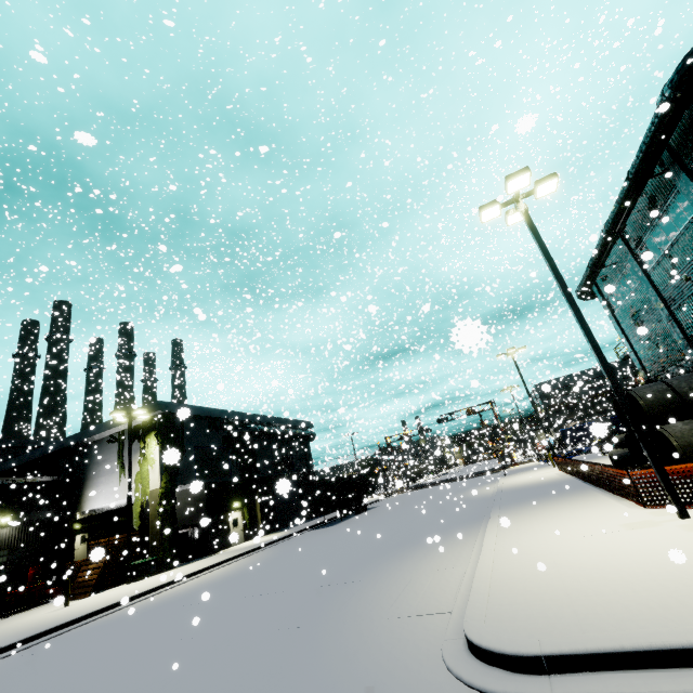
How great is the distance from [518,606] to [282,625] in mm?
5455

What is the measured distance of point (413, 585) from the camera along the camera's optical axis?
8.66 metres

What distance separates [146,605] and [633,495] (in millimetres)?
17876

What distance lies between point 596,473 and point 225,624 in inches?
559

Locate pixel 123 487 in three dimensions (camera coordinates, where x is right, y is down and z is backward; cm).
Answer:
(-1593, 1012, -2481)

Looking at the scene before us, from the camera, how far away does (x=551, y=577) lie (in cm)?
635

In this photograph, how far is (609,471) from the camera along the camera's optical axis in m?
11.8

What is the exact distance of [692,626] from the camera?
12.9ft

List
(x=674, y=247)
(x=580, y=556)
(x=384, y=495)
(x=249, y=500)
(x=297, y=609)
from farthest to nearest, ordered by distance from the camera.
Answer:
1. (x=384, y=495)
2. (x=249, y=500)
3. (x=674, y=247)
4. (x=297, y=609)
5. (x=580, y=556)

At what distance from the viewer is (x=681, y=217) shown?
1825cm

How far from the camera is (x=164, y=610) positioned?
40.8 feet

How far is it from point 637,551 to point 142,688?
9714mm

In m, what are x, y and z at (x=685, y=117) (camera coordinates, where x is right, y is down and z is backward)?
(15.25, -10.29, -15.56)

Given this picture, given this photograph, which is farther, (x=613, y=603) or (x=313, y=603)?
(x=313, y=603)

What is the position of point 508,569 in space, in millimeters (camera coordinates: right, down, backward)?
(3436, 4724, -7355)

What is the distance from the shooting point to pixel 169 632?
31.3 ft

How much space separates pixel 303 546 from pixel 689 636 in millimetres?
19460

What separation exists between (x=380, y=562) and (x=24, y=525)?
2617cm

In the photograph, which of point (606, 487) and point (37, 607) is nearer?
point (606, 487)

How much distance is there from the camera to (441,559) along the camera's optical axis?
411 inches

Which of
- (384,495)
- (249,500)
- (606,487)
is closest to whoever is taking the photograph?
(606,487)

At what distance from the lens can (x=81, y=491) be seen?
1045 inches

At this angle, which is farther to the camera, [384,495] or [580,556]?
[384,495]
